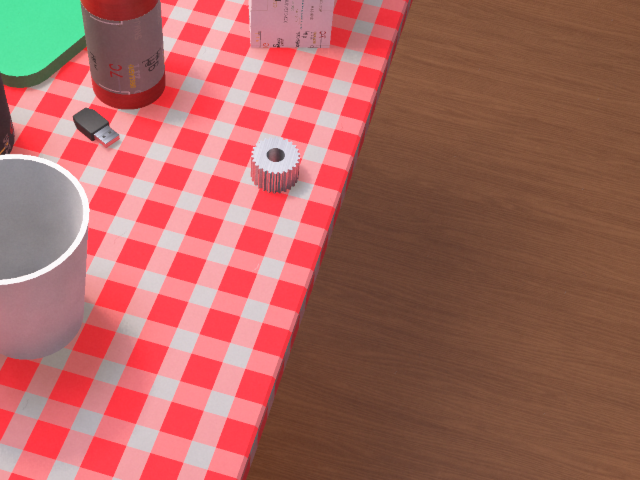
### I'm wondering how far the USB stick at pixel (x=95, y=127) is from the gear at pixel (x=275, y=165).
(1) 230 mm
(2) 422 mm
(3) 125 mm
(3) 125 mm

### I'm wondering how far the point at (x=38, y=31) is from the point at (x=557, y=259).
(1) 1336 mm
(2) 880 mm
(2) 880 mm

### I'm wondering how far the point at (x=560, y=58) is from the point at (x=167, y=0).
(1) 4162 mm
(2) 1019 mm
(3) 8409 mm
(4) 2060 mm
(2) 1019 mm

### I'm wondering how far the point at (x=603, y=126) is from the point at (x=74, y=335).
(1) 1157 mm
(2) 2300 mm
(1) 1157 mm

